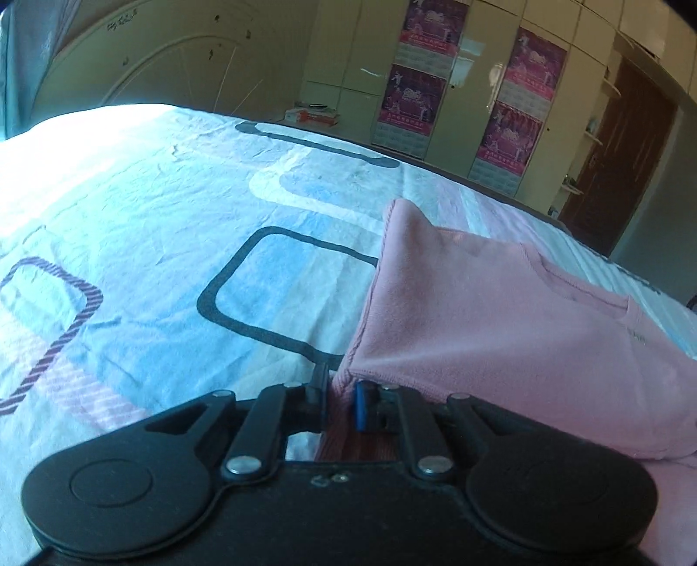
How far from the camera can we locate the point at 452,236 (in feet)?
0.96

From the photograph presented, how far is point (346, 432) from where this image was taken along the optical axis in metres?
0.13

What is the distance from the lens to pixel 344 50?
1811 millimetres

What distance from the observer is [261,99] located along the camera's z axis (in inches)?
59.76

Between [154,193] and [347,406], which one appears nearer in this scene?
[347,406]

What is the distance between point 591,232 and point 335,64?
2837 millimetres

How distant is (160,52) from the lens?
0.70 metres

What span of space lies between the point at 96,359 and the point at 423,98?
238.6 cm

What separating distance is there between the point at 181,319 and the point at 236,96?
4.982 feet

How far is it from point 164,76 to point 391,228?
42.18 inches

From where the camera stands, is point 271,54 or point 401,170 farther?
point 271,54

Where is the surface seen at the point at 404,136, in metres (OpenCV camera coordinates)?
(0.459, -1.151, 2.123)

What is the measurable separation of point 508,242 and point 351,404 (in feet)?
0.90

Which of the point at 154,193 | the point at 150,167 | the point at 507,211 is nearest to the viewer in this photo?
the point at 154,193

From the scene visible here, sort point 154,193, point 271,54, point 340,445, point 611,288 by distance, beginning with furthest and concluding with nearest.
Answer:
point 271,54 > point 611,288 > point 154,193 > point 340,445

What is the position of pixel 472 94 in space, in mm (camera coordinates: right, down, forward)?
(914, -1402, 1806)

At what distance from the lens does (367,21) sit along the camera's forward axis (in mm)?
1634

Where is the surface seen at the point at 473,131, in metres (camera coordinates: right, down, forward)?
(0.949, -1.174, 1.971)

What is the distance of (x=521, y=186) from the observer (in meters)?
2.11

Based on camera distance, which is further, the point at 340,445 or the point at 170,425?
the point at 340,445

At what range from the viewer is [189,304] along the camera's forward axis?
0.18 m

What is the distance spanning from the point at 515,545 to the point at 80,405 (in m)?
0.17

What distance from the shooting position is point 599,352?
197mm
